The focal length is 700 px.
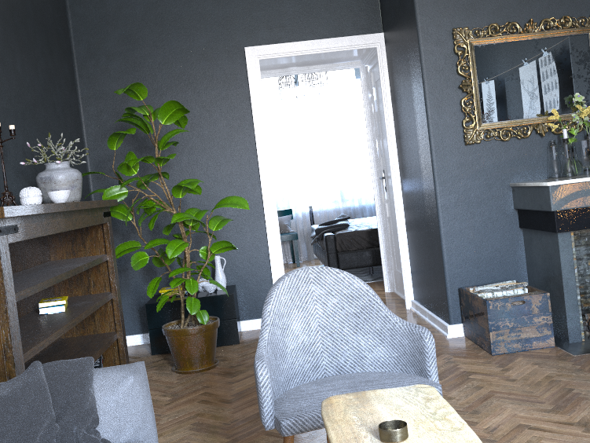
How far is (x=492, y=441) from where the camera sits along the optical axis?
2.82 metres

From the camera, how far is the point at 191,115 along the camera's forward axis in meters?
5.62

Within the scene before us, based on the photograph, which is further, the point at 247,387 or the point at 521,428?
the point at 247,387

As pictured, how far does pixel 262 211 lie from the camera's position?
224 inches

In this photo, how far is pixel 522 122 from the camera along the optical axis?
15.0 ft

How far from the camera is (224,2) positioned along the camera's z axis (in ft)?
18.3

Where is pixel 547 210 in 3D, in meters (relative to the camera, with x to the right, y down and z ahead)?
(1.49, -0.06, 4.08)

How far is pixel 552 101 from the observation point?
4.59m

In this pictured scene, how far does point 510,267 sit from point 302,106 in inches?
238

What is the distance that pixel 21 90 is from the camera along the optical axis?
4.20 metres

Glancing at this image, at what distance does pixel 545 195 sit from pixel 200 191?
7.39 ft

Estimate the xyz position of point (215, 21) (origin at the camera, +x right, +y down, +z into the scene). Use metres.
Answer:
(-0.64, -1.61, 5.60)

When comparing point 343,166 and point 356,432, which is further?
point 343,166

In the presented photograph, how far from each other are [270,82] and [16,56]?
6215 mm

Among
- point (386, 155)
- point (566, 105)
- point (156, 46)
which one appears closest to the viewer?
point (566, 105)

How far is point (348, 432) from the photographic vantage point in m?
1.61

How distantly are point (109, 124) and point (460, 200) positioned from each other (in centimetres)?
284

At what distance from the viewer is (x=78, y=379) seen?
211cm

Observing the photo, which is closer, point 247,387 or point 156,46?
point 247,387

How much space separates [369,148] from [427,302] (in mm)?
1940

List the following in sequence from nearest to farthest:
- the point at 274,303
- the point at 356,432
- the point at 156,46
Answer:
the point at 356,432
the point at 274,303
the point at 156,46

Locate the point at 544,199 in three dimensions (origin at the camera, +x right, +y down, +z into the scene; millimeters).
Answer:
(1481, -133, 4119)

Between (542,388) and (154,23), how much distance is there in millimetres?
3993
